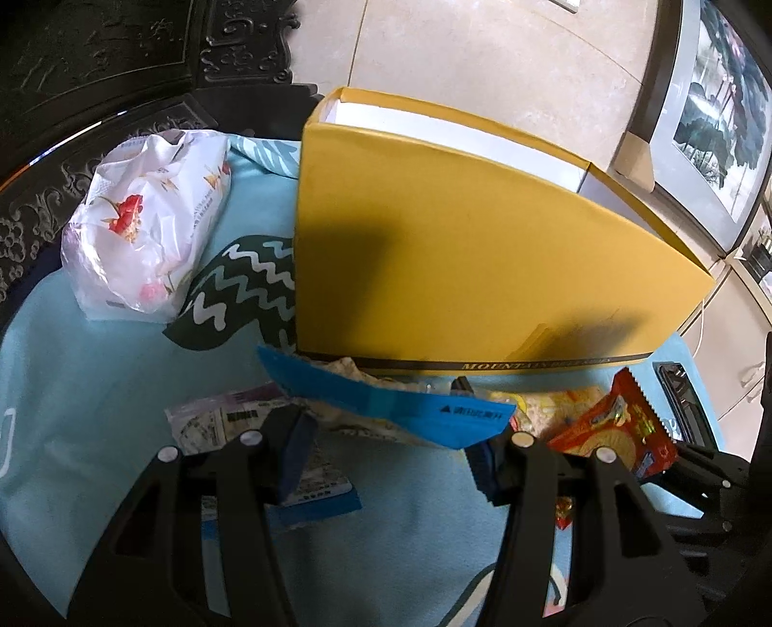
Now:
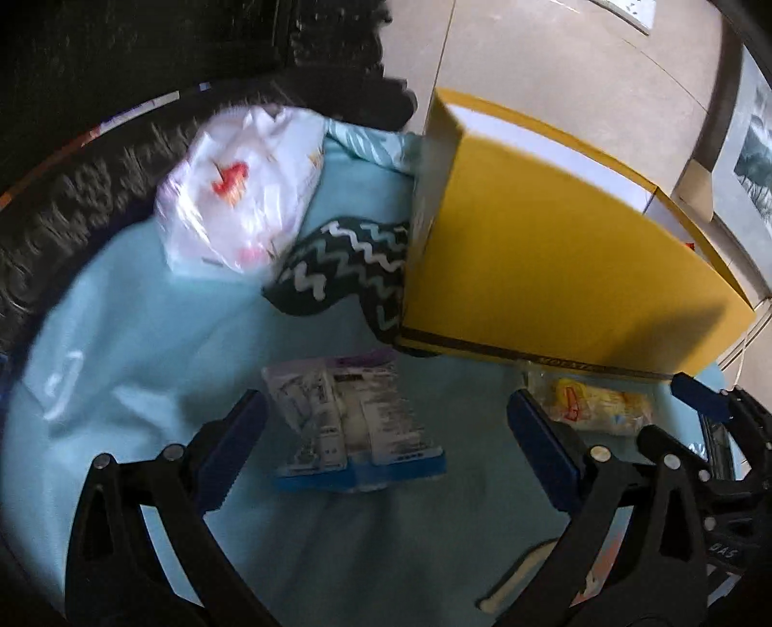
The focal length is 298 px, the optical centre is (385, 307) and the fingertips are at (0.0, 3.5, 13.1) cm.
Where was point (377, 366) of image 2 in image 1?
[275, 398]
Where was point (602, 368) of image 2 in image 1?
[541, 364]
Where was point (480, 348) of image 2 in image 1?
[390, 363]
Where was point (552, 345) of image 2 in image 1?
[477, 347]
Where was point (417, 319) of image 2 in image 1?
[309, 340]
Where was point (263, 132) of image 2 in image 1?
[163, 159]
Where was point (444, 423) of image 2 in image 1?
[356, 453]
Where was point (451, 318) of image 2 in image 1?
[345, 335]
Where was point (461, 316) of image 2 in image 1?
[356, 331]
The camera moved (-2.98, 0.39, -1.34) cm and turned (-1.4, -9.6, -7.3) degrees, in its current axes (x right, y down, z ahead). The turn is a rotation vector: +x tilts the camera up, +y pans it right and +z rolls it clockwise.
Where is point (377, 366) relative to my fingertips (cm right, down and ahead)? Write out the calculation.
Match in image 1: (275, 398)
Lens distortion: too large to triangulate
Depth: about 13.6 cm
Right of the camera = (x - centre x) * depth / focal length = (377 - 385) * 13.6 / 298 = -0.4 cm
Down from the camera = (y - centre y) * depth / focal length = (366 - 307) * 13.6 / 298 = 2.7 cm
From the fingertips = (right, down, depth) - fingertips = (-0.4, 2.7, 13.6) - (0.0, 3.5, 13.1) = (-0.4, -0.8, 0.5) cm
Between the fingers? maybe
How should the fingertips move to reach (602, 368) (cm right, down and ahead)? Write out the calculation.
Match in image 1: (541, 364)
Lens distortion: too large to triangulate
Depth: about 16.5 cm
Right of the camera: about 15.3 cm
Down from the camera: about 4.3 cm
From the fingertips = (right, down, depth) - fingertips = (15.3, 4.3, 16.5) - (0.0, 3.5, 13.1) = (15.3, 0.8, 3.4) cm
Between the fingers? no
